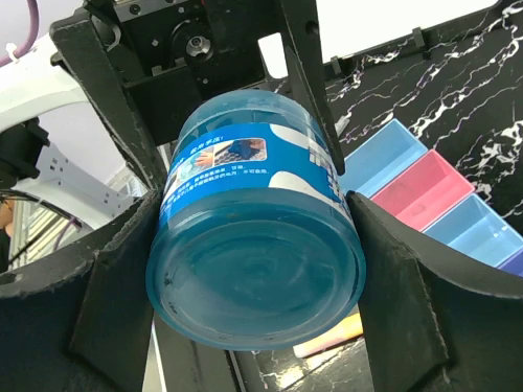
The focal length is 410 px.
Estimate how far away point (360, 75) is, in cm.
71.8
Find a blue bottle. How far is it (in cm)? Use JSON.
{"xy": [257, 267], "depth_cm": 11.1}
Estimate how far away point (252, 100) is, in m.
0.153
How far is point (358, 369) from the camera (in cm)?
49.3
